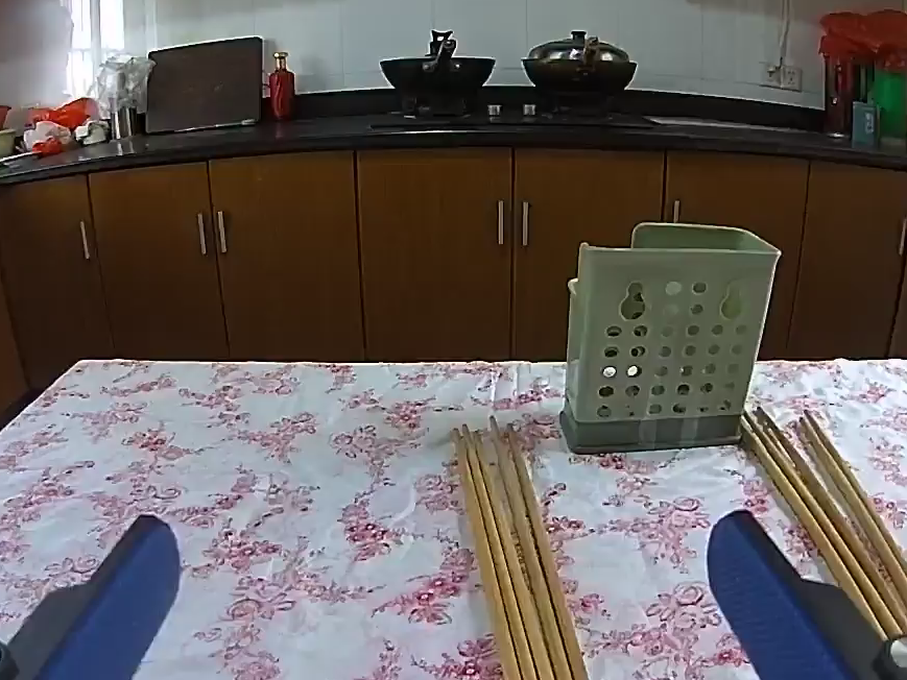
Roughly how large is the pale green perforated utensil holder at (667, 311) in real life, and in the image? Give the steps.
True span ≈ 15.5 cm
Edges: (663, 447), (677, 224)
Apparent span = sqrt((677 - 663)^2 + (447 - 224)^2) = 223 px
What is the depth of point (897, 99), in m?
1.626
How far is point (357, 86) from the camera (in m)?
1.946
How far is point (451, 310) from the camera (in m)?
1.623
